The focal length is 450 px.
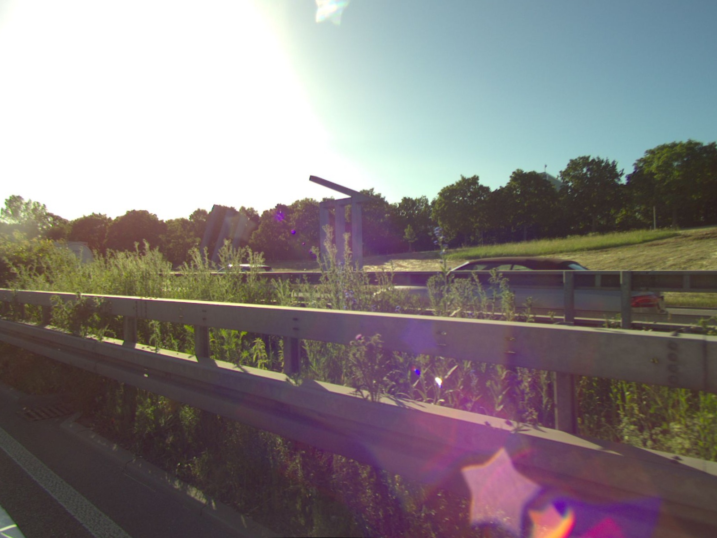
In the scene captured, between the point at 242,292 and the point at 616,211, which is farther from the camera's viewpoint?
the point at 616,211

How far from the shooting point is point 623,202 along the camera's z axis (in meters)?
74.9

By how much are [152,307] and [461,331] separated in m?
4.41

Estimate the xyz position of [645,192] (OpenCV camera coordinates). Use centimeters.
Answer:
(4197, -1091, 6912)

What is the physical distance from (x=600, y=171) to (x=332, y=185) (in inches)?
1806

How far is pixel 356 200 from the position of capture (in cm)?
5981

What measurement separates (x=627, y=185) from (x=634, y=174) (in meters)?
2.15

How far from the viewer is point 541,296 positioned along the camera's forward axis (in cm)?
619

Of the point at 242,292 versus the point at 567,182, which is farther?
the point at 567,182

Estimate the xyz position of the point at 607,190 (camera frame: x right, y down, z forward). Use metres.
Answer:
(40.08, -12.32, 75.79)

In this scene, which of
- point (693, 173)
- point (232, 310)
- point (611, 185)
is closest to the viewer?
point (232, 310)

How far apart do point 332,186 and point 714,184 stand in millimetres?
53186

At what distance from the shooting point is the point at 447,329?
438 centimetres

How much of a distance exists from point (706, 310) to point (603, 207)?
7883cm

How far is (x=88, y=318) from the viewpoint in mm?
5973

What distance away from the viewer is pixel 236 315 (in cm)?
584

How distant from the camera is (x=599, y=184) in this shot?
7530 cm

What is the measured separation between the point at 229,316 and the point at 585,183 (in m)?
82.2

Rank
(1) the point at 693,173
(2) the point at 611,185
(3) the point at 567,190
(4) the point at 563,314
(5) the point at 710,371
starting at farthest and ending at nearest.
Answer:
1. (3) the point at 567,190
2. (2) the point at 611,185
3. (1) the point at 693,173
4. (4) the point at 563,314
5. (5) the point at 710,371

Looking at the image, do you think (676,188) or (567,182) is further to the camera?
(567,182)

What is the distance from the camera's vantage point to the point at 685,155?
6633 cm

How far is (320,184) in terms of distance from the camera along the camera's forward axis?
210 feet

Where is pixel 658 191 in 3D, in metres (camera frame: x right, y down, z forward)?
(42.59, -10.76, 67.36)
